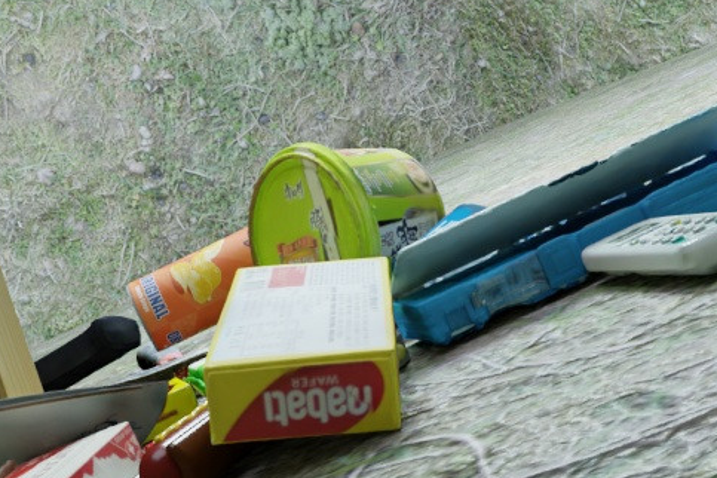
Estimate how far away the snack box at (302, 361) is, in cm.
72.2
